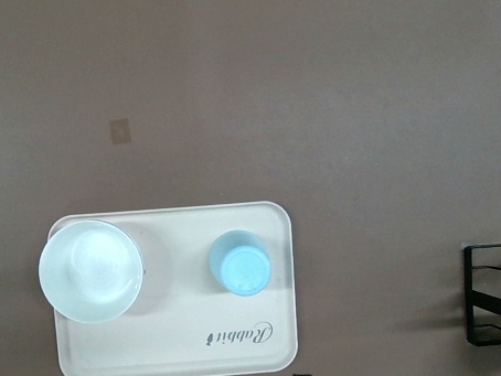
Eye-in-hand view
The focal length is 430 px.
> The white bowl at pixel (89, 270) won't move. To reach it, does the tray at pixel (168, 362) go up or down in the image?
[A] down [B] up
B
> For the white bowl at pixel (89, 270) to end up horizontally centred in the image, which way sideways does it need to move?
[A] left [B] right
B
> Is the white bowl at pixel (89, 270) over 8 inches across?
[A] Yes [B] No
B
